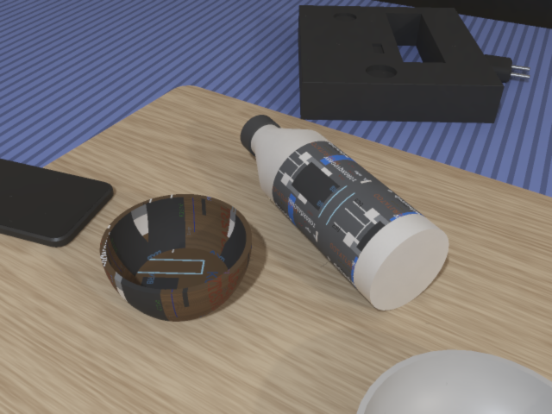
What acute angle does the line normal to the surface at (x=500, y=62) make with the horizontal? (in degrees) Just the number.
89
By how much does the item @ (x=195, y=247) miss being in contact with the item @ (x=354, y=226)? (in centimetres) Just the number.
3
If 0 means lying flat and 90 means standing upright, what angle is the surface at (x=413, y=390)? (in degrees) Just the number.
53
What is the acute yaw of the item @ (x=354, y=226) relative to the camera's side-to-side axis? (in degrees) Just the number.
59
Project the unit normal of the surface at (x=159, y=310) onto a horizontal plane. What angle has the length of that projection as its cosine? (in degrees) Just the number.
17
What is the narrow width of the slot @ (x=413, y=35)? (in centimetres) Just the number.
4
